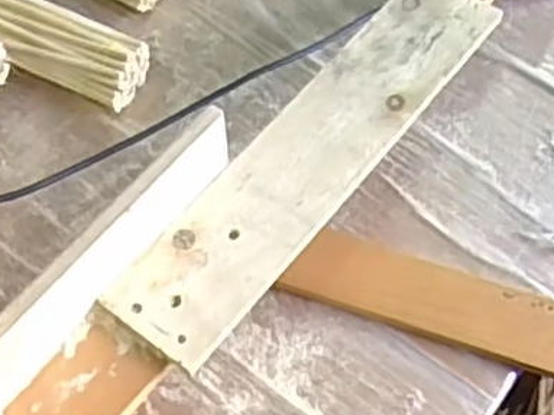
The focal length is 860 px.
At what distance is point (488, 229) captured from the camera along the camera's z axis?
71.5cm

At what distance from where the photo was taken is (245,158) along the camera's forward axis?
58.7 centimetres

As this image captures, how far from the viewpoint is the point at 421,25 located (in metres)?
0.650

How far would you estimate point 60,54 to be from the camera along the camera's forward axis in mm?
759

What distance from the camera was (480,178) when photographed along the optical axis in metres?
0.736

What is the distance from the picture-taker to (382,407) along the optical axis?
0.637m

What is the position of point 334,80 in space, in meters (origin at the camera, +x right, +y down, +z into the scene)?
(0.042, -0.091, 0.623)

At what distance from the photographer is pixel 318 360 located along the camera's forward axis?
655 mm

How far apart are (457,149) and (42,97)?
0.376 meters

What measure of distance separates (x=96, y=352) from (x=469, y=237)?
33.6 centimetres

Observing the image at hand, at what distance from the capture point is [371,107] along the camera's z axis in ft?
1.997

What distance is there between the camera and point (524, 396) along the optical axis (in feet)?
3.511

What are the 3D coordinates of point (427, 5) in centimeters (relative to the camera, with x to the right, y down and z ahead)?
(11.4, -15.3, 65.9)

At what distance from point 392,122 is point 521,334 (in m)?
0.190

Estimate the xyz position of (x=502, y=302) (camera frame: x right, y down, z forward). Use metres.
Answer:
(0.175, 0.074, 0.666)

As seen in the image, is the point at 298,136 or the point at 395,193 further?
the point at 395,193

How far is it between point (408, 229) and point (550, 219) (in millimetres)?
119

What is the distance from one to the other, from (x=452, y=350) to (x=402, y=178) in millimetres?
159

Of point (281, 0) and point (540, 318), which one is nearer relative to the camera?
point (540, 318)

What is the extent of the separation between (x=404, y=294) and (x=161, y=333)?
214 millimetres

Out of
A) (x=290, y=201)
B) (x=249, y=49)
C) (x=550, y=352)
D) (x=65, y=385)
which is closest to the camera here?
(x=65, y=385)

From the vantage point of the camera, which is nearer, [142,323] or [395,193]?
[142,323]

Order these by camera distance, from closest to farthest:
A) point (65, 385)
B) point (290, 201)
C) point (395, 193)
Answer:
point (65, 385), point (290, 201), point (395, 193)
